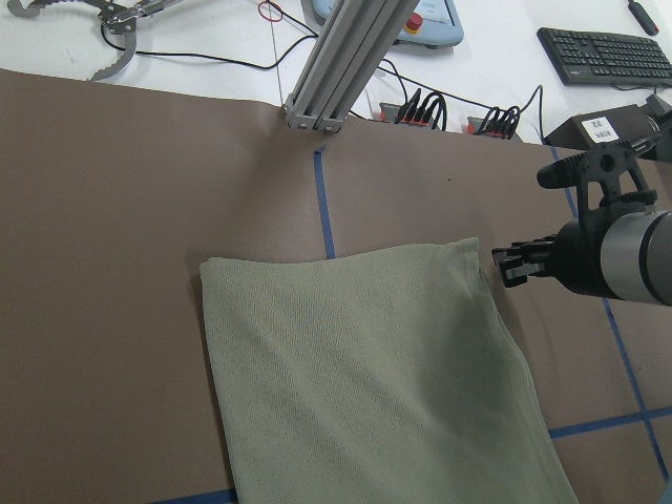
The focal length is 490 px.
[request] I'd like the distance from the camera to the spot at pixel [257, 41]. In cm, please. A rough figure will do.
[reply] 75 cm
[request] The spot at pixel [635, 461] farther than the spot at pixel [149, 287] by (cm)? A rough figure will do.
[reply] 14 cm
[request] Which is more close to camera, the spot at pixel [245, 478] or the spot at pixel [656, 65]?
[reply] the spot at pixel [245, 478]
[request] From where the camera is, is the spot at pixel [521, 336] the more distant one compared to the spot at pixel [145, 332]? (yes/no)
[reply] yes
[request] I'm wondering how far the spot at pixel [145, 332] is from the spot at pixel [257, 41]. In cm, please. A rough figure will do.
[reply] 51 cm
